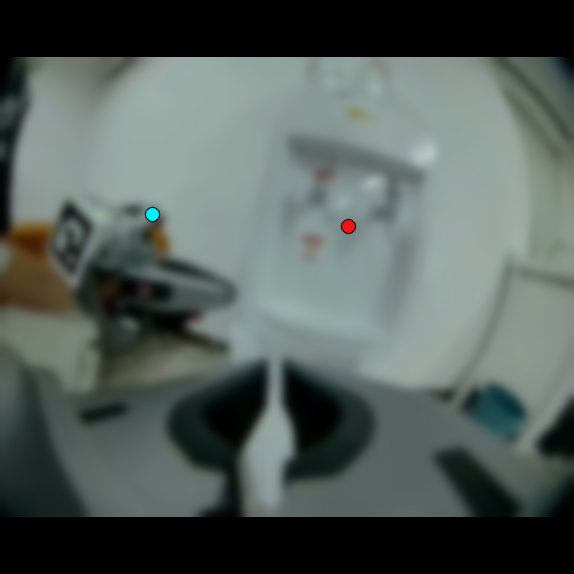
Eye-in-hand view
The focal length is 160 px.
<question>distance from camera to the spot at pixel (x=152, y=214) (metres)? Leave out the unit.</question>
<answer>0.538</answer>
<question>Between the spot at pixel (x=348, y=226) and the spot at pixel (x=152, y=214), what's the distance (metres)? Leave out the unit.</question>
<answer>0.793</answer>
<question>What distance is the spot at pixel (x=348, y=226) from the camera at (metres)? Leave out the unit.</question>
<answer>0.261</answer>
